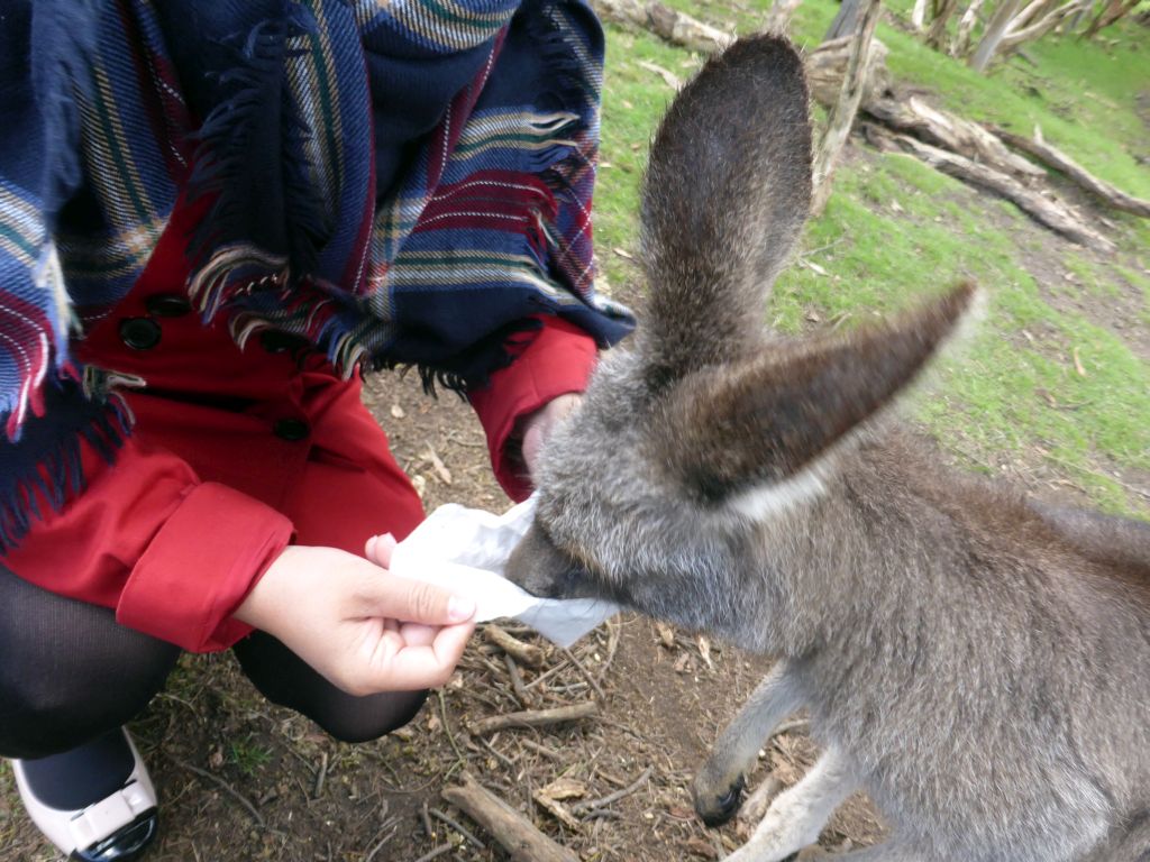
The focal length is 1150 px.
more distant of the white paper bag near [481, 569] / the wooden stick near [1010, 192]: the wooden stick
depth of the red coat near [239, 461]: 81cm
